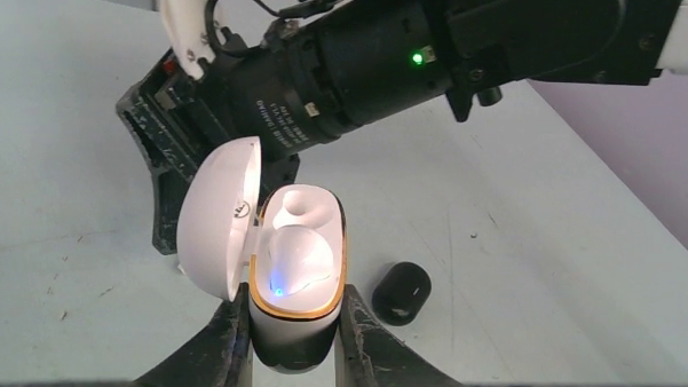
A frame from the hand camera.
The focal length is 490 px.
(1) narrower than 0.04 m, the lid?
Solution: Yep
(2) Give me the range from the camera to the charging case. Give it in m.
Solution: 0.111
